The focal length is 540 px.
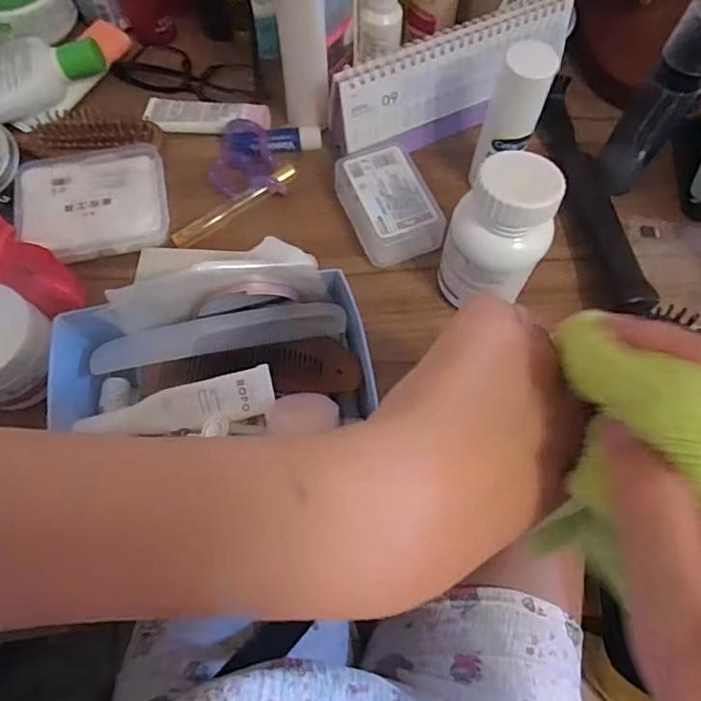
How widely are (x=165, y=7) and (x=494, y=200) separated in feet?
1.302

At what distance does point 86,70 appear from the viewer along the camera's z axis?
46.5 cm

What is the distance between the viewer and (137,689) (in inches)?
19.91

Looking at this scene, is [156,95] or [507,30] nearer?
[507,30]

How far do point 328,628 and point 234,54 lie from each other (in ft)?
1.952

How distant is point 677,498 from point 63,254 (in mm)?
426

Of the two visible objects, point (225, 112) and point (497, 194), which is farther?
point (225, 112)

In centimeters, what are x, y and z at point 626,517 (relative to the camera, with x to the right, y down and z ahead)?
(7.9, 4.8, 15.5)

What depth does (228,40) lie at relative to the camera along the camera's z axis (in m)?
0.533

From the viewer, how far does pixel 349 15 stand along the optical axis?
418 millimetres

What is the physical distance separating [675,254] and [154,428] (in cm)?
41.3

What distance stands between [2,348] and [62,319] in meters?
0.051

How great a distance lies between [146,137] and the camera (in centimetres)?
46.0

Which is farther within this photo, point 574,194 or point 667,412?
point 574,194

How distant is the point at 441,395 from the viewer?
0.169 metres

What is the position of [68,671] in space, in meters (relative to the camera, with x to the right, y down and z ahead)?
(-0.436, 0.496, 0.840)

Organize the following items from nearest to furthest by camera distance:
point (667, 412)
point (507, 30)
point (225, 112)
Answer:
point (667, 412)
point (507, 30)
point (225, 112)

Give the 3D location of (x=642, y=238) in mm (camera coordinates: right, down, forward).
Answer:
(239, -92, 446)

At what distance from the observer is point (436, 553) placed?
16.0cm

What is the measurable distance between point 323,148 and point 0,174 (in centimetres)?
26.2

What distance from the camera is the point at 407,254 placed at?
43.3cm

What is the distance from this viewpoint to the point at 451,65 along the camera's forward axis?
0.427m

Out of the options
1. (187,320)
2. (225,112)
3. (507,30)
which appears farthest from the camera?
(225,112)
